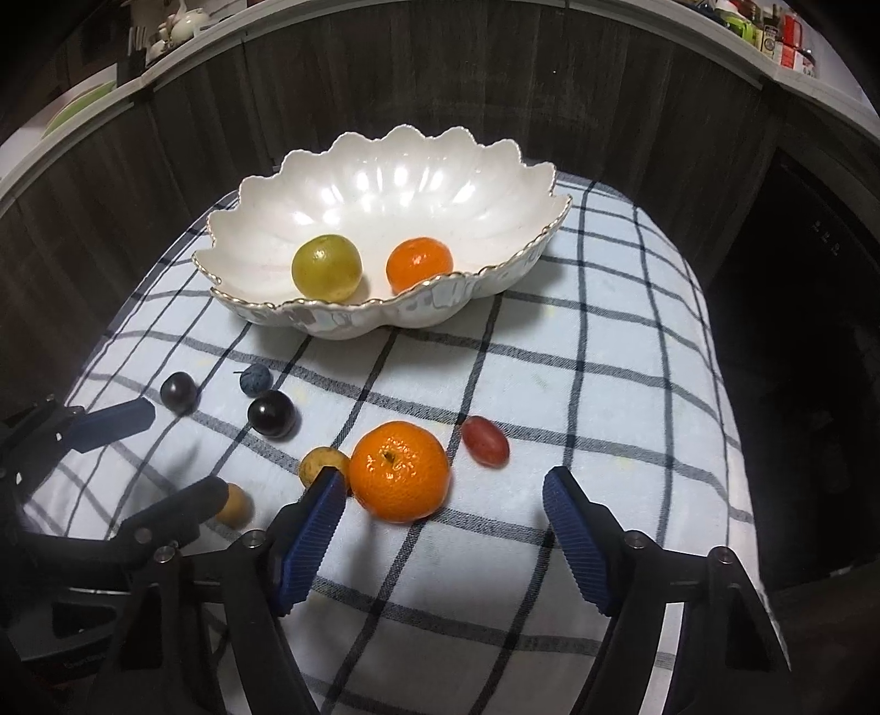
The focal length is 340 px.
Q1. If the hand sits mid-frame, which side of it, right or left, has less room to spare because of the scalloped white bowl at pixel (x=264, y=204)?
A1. Left

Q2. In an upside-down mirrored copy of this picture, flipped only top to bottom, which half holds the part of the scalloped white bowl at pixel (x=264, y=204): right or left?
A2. Left

